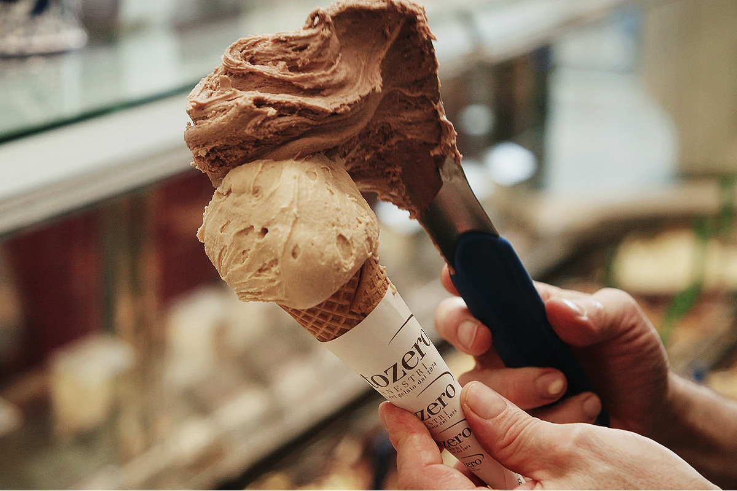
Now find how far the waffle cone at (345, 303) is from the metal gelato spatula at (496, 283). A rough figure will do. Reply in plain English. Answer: roughly 4 inches
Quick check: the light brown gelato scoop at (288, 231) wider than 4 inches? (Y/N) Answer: N
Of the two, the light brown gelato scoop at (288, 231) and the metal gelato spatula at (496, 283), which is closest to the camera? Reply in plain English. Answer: Looks like the light brown gelato scoop.
